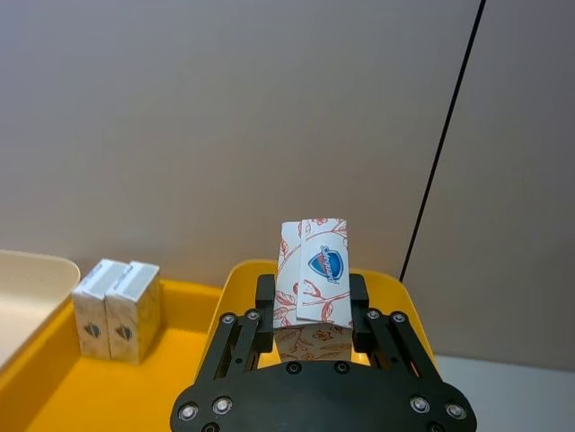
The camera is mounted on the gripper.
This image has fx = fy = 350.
The distance between the lens and pixel (412, 40) is 30 centimeters.
The actual distance between pixel (412, 40) and pixel (126, 416) is close to 45 centimeters.
Looking at pixel (189, 264) and pixel (83, 81), the camera sits closer to pixel (83, 81).
Of the two, pixel (126, 416) and pixel (508, 407), the one nearest the camera is pixel (126, 416).
